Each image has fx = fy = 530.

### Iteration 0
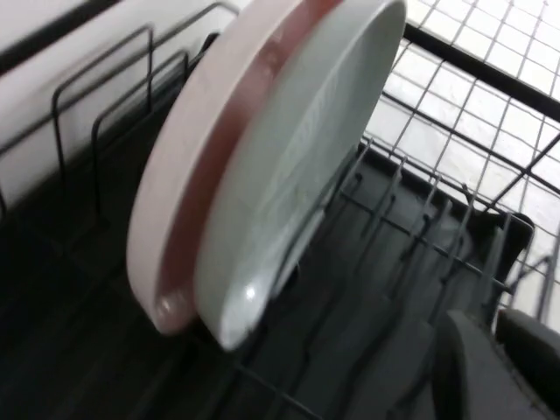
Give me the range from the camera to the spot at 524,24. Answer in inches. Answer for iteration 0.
Roughly 26.6 inches
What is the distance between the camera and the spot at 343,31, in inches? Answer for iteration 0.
Roughly 8.1 inches

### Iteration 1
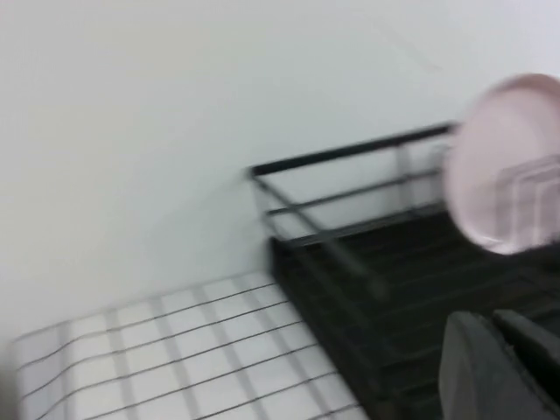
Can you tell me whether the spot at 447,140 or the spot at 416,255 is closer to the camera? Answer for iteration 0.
The spot at 416,255

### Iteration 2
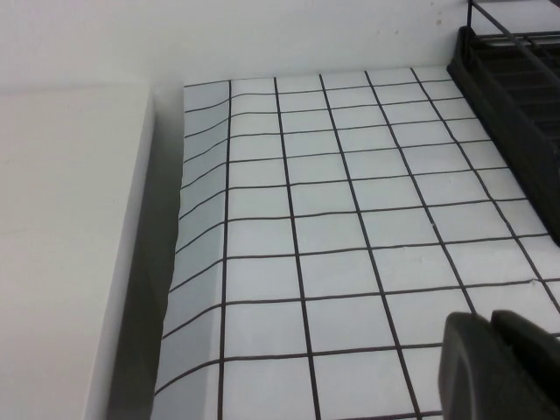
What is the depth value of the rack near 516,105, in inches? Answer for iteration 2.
Roughly 16.1 inches
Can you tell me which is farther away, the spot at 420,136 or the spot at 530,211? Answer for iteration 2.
The spot at 420,136
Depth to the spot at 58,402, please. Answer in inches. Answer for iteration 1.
Roughly 17.3 inches
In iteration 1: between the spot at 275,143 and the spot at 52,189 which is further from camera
The spot at 275,143
